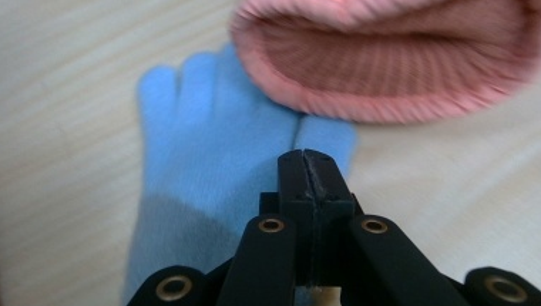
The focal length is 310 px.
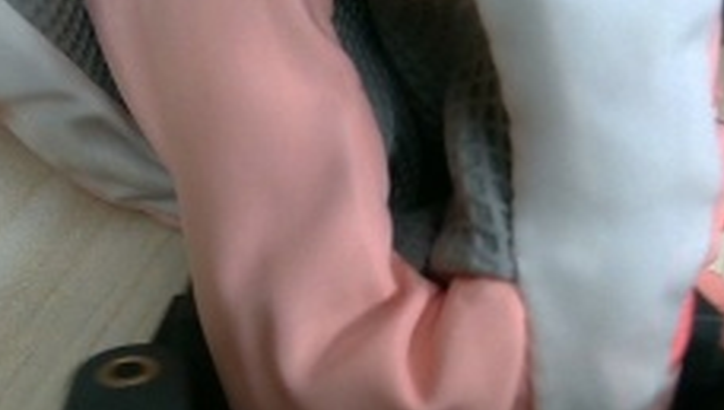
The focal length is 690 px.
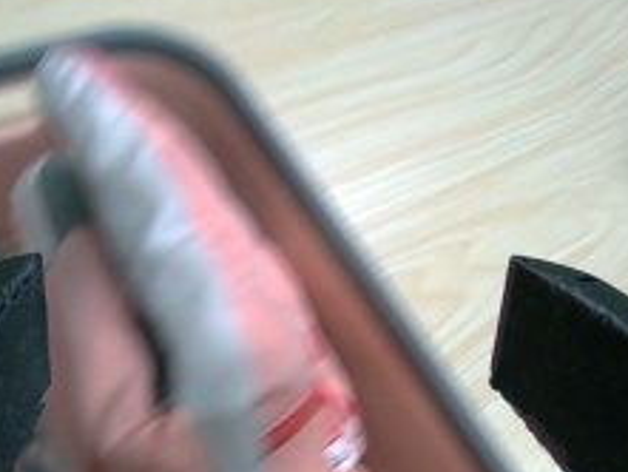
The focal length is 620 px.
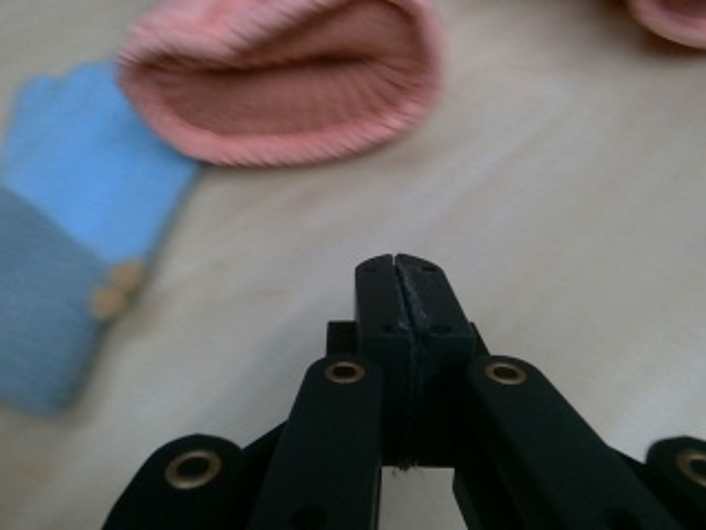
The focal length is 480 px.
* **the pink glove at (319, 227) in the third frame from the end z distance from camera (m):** 0.068
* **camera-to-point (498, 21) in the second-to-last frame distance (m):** 0.462
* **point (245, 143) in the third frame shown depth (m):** 0.217
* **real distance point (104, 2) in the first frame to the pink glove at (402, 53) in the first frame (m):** 0.148
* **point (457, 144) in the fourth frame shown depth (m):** 0.167
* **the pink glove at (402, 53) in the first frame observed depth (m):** 0.102
